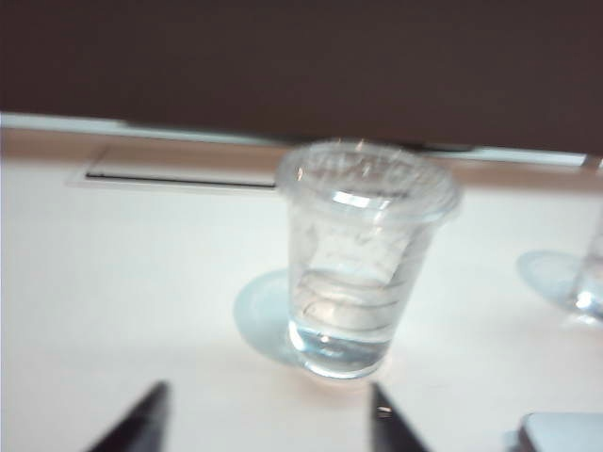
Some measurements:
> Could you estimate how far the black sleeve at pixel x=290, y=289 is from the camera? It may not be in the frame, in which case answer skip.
skip
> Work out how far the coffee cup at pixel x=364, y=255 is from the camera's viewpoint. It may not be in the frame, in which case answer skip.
Approximately 0.208 meters
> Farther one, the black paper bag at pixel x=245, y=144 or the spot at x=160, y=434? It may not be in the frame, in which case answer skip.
skip
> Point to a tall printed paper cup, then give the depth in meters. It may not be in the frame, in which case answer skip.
skip
